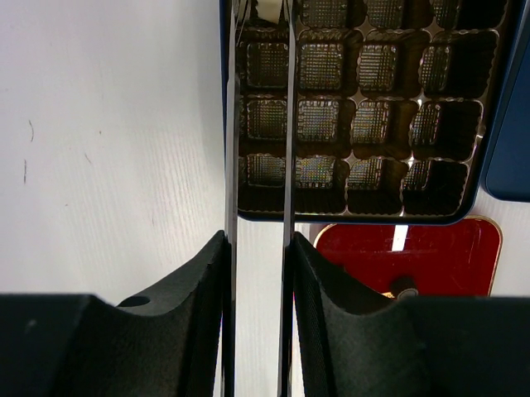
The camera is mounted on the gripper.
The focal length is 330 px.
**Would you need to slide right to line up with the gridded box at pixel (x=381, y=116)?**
Yes.

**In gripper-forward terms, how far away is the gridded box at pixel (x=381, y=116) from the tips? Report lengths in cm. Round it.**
12 cm.

